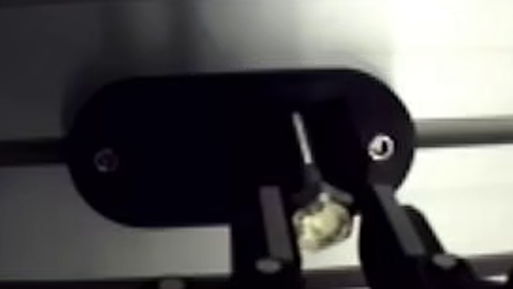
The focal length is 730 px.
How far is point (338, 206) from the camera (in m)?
0.179
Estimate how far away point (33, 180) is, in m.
0.224
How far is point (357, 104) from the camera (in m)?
0.205
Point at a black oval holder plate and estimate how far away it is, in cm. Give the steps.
Location: (182, 138)
Edges: (69, 155), (413, 140)
Size in the image = √((413 - 69)² + (155 - 140)²) = 344 px
Real size ≈ 10.2 cm
Depth = focal length · real size / size in the image = 730 · 10.2 / 344 = 21.6 cm
